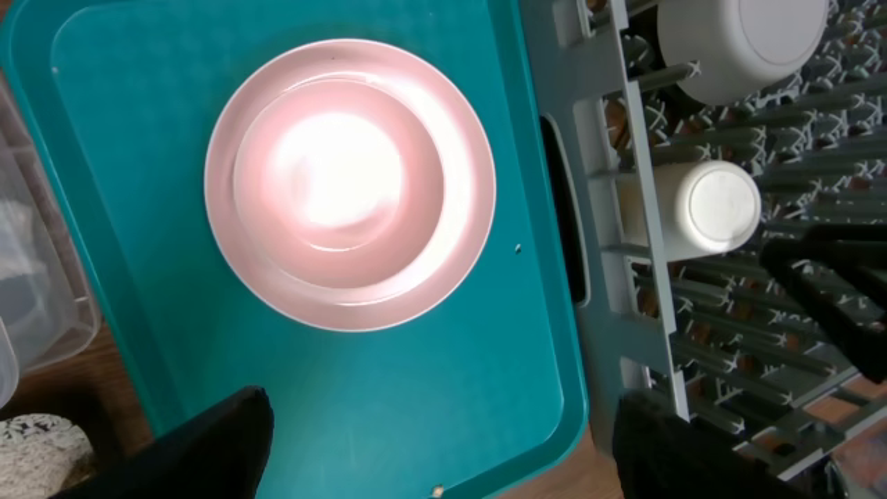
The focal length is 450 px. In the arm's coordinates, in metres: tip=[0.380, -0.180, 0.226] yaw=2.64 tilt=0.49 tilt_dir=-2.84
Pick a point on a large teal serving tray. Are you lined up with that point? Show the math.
Large teal serving tray: at (433, 402)
Spot straight below the gripper: (330, 266)
Offset right in the picture ≈ 0.078 m
Offset up in the picture ≈ -0.113 m
Picture right, in the arm's axes = (cos(yaw), sin(yaw)) = (cos(2.64), sin(2.64)) = (-0.877, 0.481)
Picture up, in the arm's axes = (-sin(yaw), cos(yaw)) = (-0.481, -0.877)
Move = offset right × picture right + offset up × picture up = 0.078 × (-0.877, 0.481) + (-0.113) × (-0.481, -0.877) = (-0.014, 0.137) m
Target = tip + move = (0.380, -0.180) + (-0.014, 0.137) = (0.366, -0.043) m
Length of the move = √((-0.014)² + 0.137²) = 0.138 m
Lined up (within 0.02 m)? 0.138 ≥ 0.02, so no
